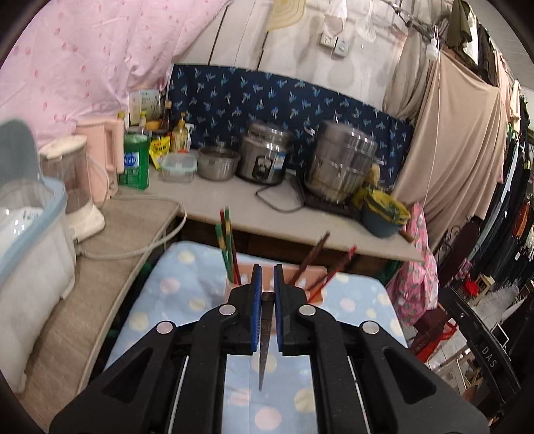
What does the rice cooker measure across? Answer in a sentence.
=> It measures about 215mm.
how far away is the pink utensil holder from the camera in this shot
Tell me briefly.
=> Looks like 384mm.
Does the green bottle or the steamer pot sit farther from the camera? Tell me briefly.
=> Farther: the steamer pot
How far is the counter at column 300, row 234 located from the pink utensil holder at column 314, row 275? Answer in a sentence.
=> The distance is about 296mm.
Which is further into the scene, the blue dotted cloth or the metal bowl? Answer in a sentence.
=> The metal bowl is the farther one.
